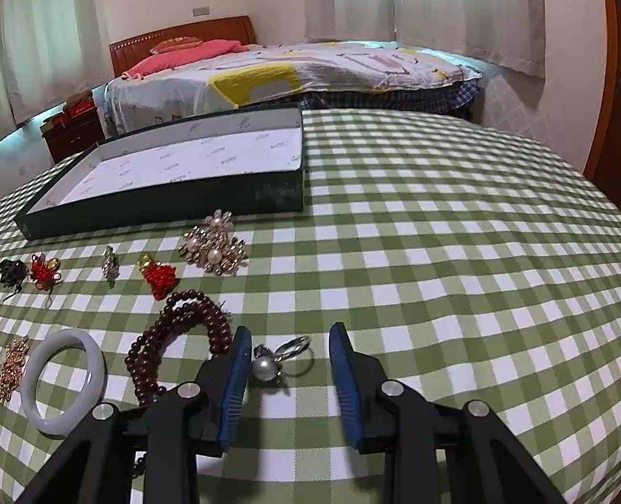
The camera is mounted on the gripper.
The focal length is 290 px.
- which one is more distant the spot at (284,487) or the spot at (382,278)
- the spot at (382,278)
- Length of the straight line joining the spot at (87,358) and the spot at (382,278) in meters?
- 0.173 m
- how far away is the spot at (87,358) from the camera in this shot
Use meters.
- 0.116 m
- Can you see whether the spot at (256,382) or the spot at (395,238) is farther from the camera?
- the spot at (395,238)
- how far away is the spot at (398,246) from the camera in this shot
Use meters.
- 0.185 m
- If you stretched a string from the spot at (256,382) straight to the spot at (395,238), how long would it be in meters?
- 0.127 m
